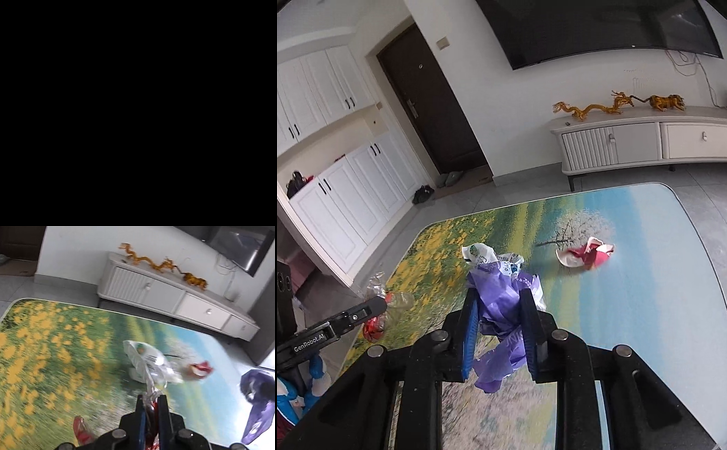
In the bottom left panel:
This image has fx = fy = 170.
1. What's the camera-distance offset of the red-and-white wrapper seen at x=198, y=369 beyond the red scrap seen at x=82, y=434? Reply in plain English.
by 21.8cm
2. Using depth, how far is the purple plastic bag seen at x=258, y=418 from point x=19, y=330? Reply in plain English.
The distance is about 39.0cm.
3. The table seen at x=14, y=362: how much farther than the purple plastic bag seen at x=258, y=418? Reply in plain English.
Close to 5.3cm.
